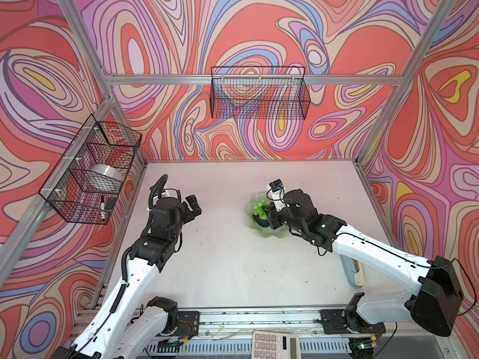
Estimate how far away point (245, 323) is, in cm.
76.4
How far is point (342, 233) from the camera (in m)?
0.52
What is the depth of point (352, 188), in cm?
113.4
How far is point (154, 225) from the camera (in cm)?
56.1
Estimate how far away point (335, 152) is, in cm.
126.6
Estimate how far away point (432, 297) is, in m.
0.40
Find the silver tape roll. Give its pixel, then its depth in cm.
(113, 175), 74.7 cm
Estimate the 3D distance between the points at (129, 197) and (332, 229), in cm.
97.5
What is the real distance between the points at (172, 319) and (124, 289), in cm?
27.2
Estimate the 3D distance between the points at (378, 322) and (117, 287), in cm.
66.2
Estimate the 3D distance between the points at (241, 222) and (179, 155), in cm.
53.3
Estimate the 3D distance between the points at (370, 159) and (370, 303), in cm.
81.9
